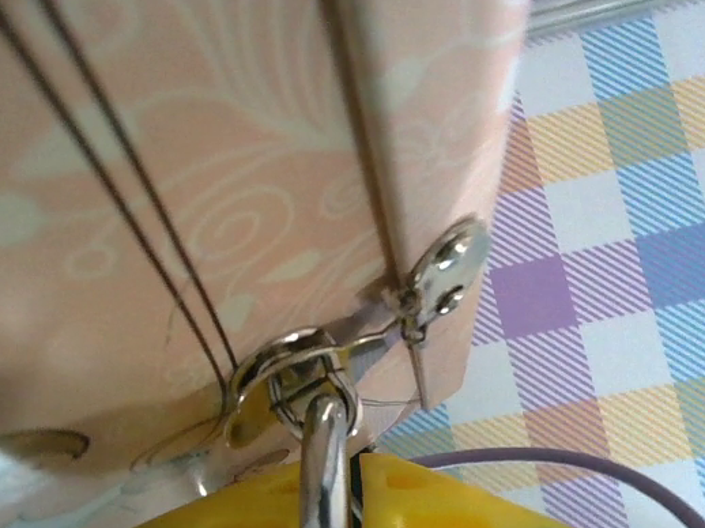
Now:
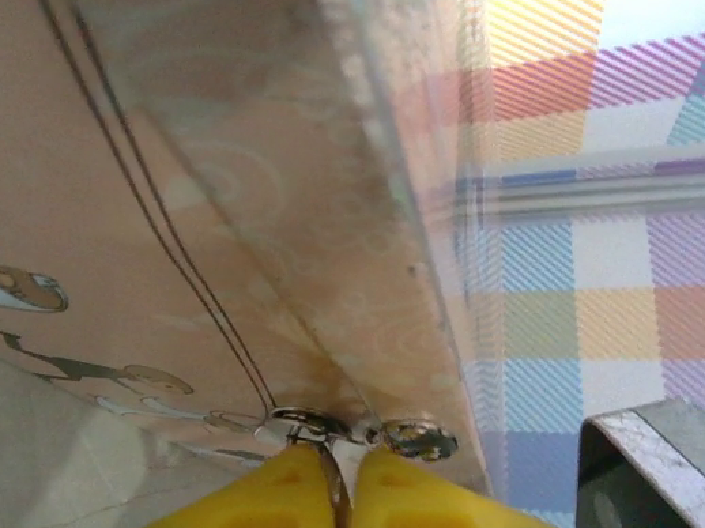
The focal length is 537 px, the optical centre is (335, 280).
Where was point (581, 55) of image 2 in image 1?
out of view
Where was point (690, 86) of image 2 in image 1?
out of view
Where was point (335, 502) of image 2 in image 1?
on the gripper
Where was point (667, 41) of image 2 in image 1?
out of view
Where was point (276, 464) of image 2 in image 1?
on the gripper
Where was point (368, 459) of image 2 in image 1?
on the gripper
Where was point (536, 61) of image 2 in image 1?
out of view
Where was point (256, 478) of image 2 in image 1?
on the gripper
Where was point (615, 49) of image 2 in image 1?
out of view
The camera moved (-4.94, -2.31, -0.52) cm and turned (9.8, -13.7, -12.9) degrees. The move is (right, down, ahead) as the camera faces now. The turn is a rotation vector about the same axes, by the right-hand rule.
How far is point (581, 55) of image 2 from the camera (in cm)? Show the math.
Match in image 1: out of view, so can't triangulate
Depth by eye ≈ 46.3 cm
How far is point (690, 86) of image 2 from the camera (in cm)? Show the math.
Match in image 1: out of view, so can't triangulate
Depth by eye ≈ 49.5 cm
